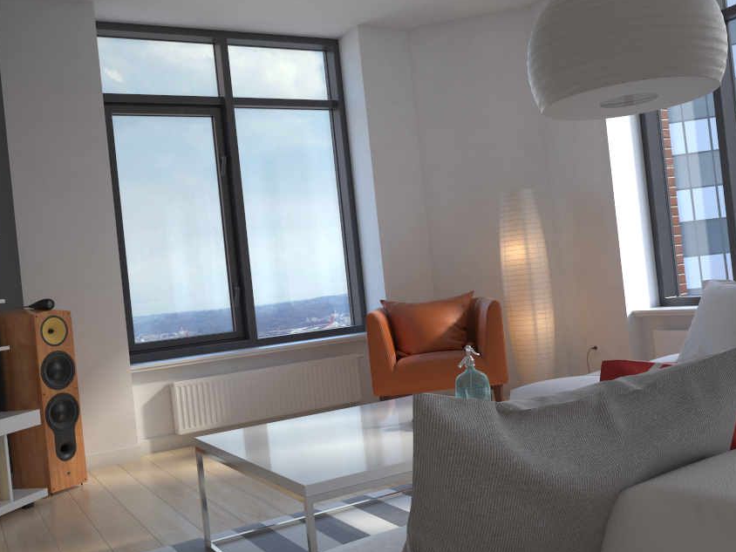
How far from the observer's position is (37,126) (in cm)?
490

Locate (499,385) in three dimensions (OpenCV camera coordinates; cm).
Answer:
(84, 70, 491)

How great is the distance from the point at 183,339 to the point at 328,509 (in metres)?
2.62

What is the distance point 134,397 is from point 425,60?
3.39m

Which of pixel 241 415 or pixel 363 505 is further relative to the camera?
pixel 241 415

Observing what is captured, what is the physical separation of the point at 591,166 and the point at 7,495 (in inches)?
166

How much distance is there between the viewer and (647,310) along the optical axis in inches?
208

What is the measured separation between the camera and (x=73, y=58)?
503 centimetres

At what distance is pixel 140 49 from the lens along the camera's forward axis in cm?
570

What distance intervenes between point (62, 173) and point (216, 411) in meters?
1.86

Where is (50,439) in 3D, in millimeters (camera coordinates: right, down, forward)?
(-1740, 898, 4293)

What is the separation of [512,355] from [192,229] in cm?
264

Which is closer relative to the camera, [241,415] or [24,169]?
[24,169]

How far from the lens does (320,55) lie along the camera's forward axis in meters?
6.39

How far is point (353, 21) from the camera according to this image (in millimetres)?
5940

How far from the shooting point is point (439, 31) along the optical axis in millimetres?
6169

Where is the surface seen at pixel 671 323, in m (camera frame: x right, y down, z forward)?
(2.07, 0.33, 5.21)

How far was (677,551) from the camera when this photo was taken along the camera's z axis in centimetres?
78

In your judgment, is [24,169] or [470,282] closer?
[24,169]

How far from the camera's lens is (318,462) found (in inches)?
93.7

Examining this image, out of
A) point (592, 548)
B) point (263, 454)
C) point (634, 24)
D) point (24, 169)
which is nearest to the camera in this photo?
point (592, 548)

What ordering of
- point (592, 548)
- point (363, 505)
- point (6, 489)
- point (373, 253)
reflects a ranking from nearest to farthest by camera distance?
point (592, 548) → point (363, 505) → point (6, 489) → point (373, 253)

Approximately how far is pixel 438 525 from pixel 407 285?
5260 mm
